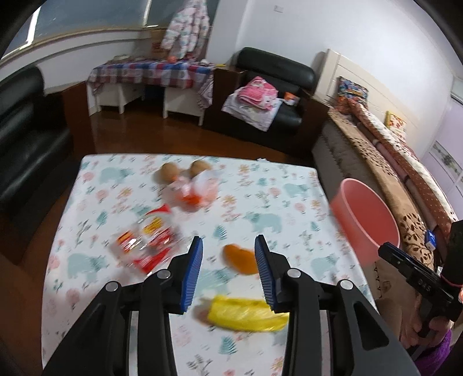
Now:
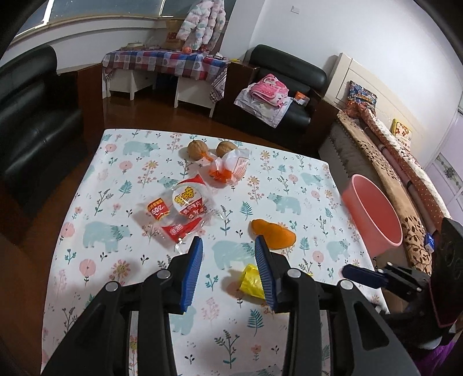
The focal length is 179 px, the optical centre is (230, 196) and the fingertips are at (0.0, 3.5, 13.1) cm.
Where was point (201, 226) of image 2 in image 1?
[171, 255]
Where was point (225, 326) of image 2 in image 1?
[198, 352]
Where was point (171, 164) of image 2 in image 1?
[144, 190]
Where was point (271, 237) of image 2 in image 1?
[244, 263]
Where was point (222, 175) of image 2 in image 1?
[192, 199]
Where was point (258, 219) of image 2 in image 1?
[231, 244]
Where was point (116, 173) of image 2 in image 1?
[93, 203]
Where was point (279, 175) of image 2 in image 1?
[258, 190]
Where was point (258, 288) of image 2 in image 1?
[228, 318]
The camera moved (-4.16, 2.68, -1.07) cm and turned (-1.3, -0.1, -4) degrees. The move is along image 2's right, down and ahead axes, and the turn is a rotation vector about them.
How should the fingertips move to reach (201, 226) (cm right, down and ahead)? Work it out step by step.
Match in image 1: (171, 255)
Lens distortion: too large to triangulate
Depth ≈ 21.6 cm
Right of the camera = (x - centre x) × depth / focal length = (201 - 230) × 21.6 / 179 = -3.5 cm
Down from the camera = (y - centre y) × depth / focal length = (226 - 196) × 21.6 / 179 = 3.6 cm
From the fingertips = (right, down, depth) - fingertips = (-3.5, 3.6, 21.6) - (0.0, 3.5, 13.1) = (-3.5, 0.1, 8.5) cm
Between the fingers? no
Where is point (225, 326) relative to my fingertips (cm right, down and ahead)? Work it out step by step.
Match in image 1: (198, 352)
Lens distortion: too large to triangulate
Depth ≈ 14.9 cm
Right of the camera ≈ -0.4 cm
Down from the camera ≈ 13.5 cm
From the fingertips = (right, down, depth) - fingertips = (-0.4, 13.5, 14.9) - (0.0, 3.5, 13.1) = (-0.4, 10.0, 1.8) cm
Between the fingers? no
